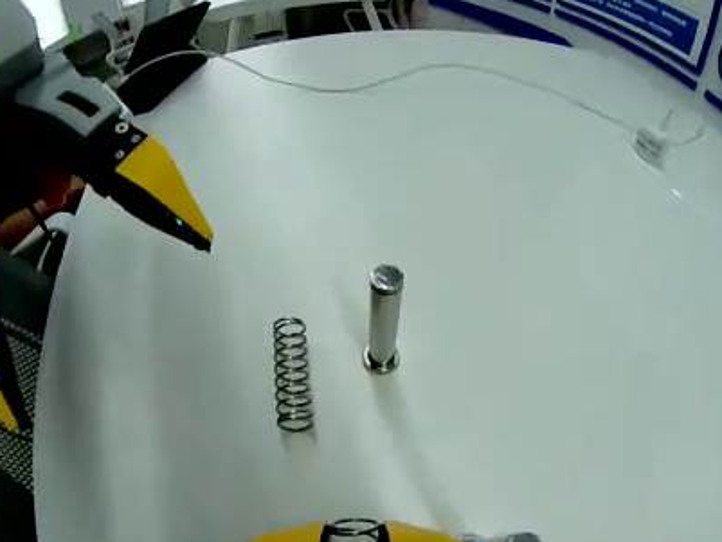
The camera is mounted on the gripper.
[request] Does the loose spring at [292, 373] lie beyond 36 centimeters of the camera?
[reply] no
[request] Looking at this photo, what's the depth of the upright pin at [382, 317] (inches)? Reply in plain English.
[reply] The estimated depth of the upright pin at [382, 317] from the camera is 5.4 inches.
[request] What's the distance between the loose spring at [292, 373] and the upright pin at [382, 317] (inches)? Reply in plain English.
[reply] The 3D distance between the loose spring at [292, 373] and the upright pin at [382, 317] comes to 2.3 inches.
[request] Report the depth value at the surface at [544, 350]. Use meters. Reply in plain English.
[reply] The depth of the surface at [544, 350] is 0.175 meters.
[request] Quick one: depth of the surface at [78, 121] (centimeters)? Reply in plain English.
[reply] The depth of the surface at [78, 121] is 11.1 centimeters.
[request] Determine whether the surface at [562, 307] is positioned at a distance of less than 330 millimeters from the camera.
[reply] yes
